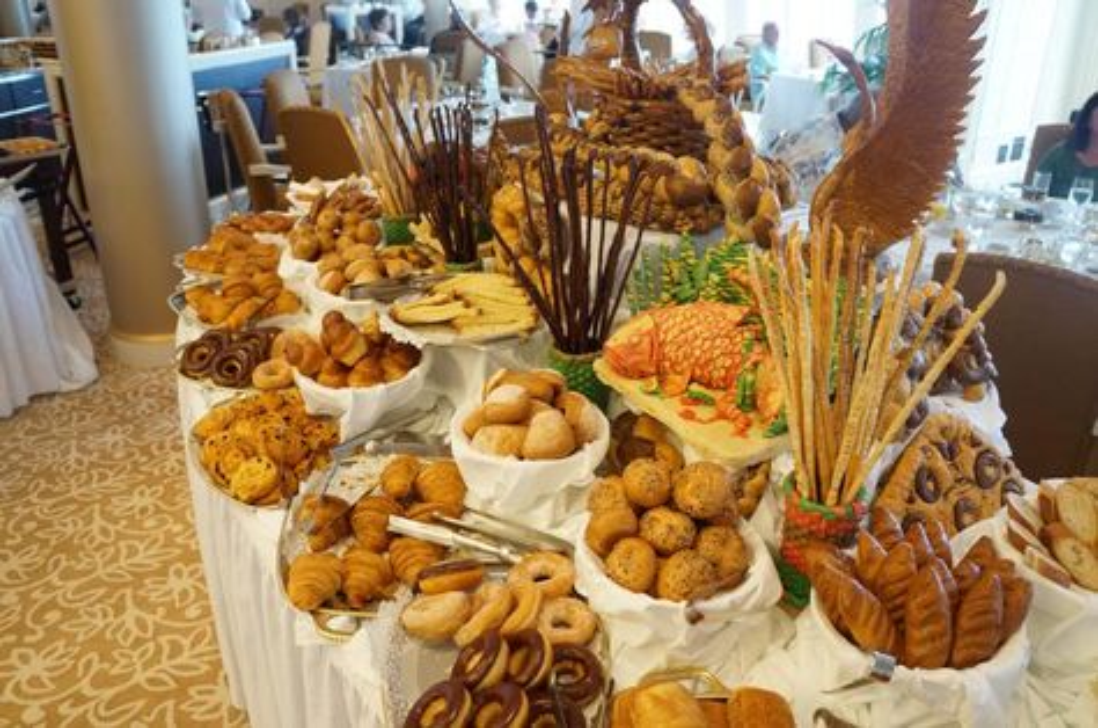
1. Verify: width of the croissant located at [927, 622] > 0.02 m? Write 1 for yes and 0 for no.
1
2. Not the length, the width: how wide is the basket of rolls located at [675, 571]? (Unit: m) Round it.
0.2 m
